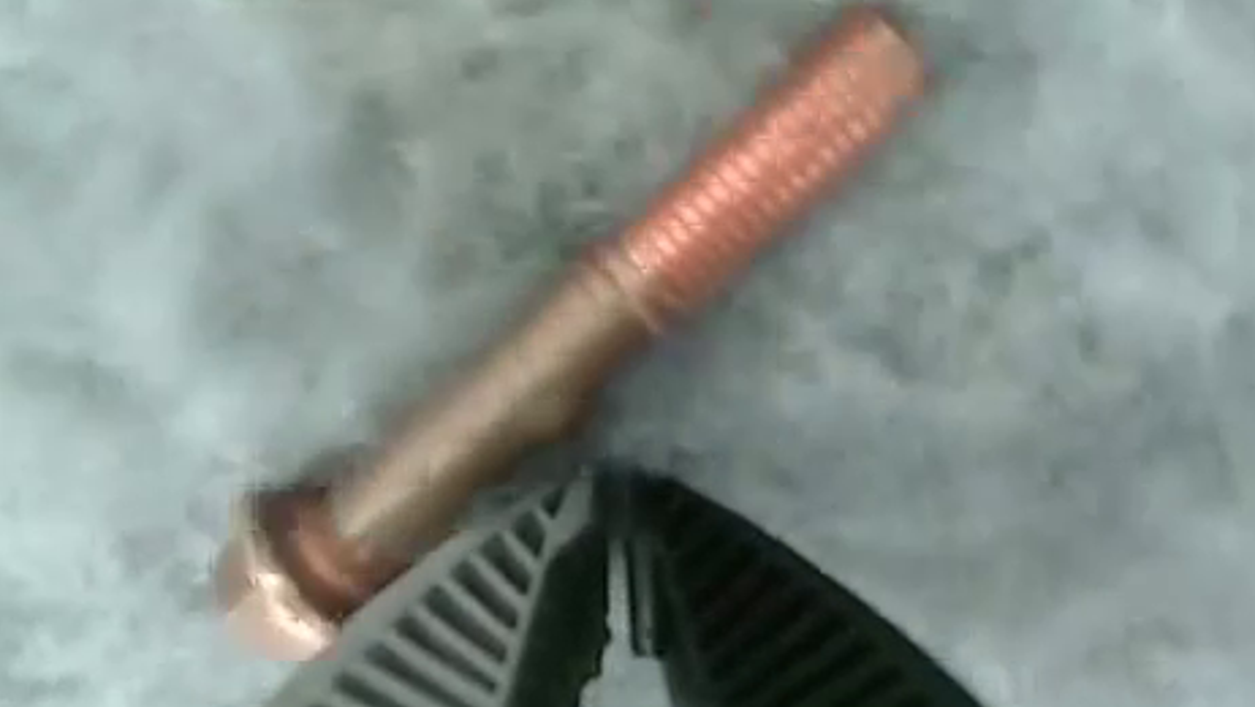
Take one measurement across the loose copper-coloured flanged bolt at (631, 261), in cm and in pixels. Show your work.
True size ≈ 7.9 cm
Edge pixels: (233, 616), (897, 26)
Size in the image = √((897 − 233)² + (616 − 26)²) = 888 px
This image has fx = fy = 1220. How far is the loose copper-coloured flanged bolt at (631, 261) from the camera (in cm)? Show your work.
Distance = focal length × true size / size in the image = 1220 × 7.9 / 888 = 10.9 cm
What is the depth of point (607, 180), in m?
0.103
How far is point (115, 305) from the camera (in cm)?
10.6
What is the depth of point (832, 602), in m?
0.103
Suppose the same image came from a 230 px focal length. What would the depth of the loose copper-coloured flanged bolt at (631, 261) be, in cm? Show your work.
Distance = focal length × true size / size in the image = 230 × 7.9 / 888 = 2.0 cm
